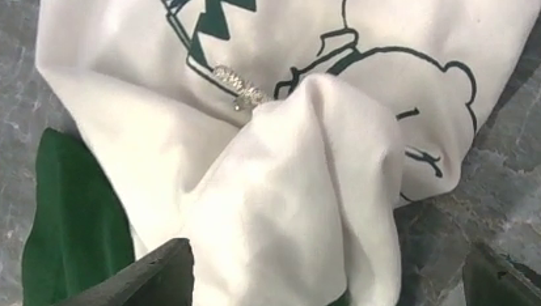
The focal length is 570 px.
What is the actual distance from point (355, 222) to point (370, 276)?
0.028m

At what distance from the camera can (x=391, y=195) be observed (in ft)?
0.569

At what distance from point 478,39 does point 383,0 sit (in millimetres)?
39

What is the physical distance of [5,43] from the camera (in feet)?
1.204

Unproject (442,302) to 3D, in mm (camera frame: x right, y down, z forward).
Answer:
(66, 58, 209)

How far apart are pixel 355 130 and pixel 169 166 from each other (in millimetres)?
88

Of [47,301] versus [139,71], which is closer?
[139,71]

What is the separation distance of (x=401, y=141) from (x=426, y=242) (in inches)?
2.58

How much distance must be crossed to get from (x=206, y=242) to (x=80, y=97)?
0.348 feet

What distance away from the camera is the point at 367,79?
0.212 metres

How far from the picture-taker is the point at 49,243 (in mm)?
319

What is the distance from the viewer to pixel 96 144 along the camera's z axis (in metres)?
0.251

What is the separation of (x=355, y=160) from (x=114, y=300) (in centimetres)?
8.5

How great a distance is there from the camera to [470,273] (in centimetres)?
13.6

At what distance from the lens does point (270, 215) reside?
0.553 ft

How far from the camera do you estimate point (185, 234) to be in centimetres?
18.6

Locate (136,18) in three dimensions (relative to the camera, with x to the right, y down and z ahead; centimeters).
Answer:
(-5.7, -5.8, 25.6)

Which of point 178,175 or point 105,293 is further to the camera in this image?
point 178,175

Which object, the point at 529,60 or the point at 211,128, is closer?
the point at 529,60

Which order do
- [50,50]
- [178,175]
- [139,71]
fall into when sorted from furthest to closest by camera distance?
[50,50], [139,71], [178,175]

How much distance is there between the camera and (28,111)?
35.0cm

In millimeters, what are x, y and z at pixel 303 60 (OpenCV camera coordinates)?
(14, -37, 229)

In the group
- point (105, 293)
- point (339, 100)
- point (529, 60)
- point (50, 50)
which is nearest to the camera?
point (105, 293)
